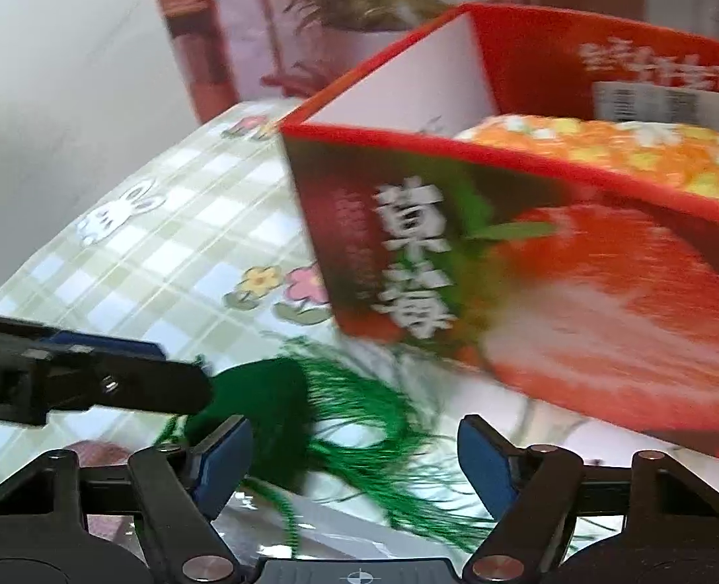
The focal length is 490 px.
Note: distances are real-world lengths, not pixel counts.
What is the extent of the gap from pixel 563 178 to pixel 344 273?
0.126 metres

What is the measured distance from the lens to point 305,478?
22.4 cm

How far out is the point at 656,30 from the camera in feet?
0.846

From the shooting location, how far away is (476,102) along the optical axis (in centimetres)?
34.8

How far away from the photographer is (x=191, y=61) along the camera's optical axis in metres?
0.860

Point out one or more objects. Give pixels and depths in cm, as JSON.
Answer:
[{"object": "open box", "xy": [609, 309], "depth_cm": 16.8}, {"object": "long green tassel", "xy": [371, 428], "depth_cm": 23.9}, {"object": "tablecloth", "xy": [166, 243], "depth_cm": 38.4}]

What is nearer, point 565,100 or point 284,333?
point 284,333

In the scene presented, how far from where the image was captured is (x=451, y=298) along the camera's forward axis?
0.214 metres

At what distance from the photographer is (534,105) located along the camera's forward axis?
1.157ft

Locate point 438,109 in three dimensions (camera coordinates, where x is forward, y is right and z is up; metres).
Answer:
(0.305, 0.052, 0.120)

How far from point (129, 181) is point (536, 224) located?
46.1cm

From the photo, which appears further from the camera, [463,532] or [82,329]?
[82,329]

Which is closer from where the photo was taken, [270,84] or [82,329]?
[82,329]

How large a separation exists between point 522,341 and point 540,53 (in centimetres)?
24.0

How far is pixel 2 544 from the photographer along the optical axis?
4.9 centimetres

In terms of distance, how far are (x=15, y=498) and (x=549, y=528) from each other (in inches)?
3.40

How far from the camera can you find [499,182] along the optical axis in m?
0.160

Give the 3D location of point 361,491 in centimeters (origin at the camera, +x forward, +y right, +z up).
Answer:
(21.5, 0.1, -9.2)
